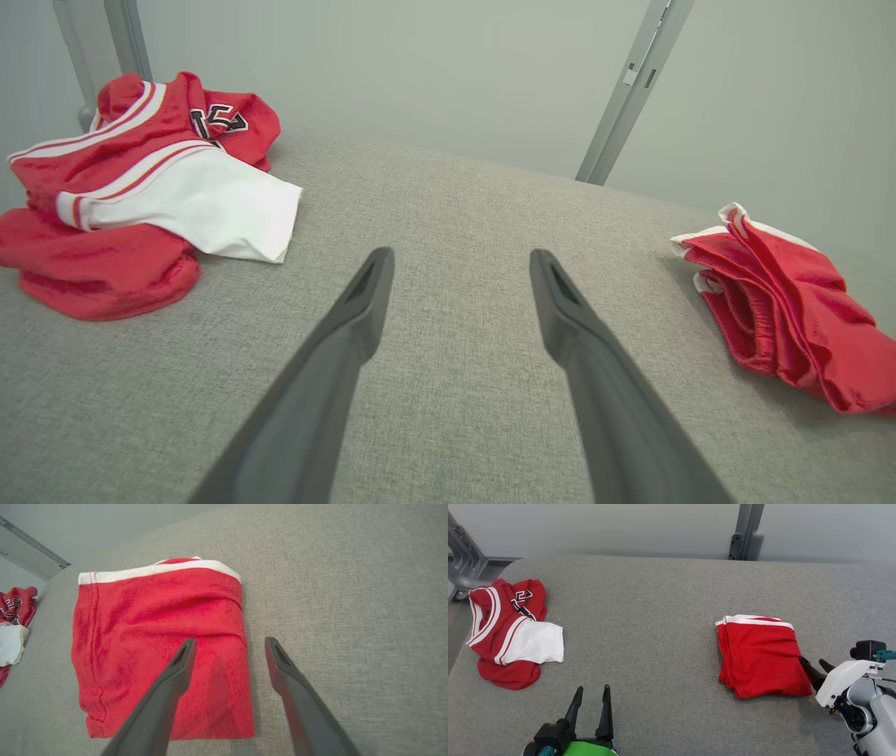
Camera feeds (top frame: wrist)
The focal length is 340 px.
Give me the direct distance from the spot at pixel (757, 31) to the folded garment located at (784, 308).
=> 66.5 cm
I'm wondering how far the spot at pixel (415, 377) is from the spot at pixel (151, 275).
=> 16.1 cm
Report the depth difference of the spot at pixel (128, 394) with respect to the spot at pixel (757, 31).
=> -43.3 cm
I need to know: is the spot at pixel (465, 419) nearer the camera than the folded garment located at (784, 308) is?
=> Yes
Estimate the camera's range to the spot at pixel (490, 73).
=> 66.6 cm
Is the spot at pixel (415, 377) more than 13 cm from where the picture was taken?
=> Yes
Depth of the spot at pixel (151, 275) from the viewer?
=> 18.7 cm
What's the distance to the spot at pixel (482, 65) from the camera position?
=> 65.9 cm
